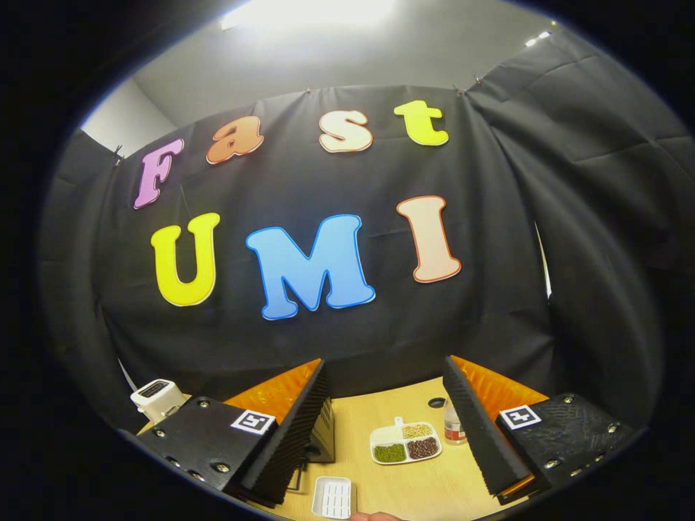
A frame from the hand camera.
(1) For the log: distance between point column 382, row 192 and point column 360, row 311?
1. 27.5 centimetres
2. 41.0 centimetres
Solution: 2
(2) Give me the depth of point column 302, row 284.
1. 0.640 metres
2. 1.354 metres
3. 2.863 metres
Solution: 1
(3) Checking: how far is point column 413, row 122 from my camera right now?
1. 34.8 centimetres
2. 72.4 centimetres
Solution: 2
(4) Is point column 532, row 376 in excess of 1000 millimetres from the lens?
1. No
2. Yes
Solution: 1
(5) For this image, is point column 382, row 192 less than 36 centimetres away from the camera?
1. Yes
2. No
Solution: 2
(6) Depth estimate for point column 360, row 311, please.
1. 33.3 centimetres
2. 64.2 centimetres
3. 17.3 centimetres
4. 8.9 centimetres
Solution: 2
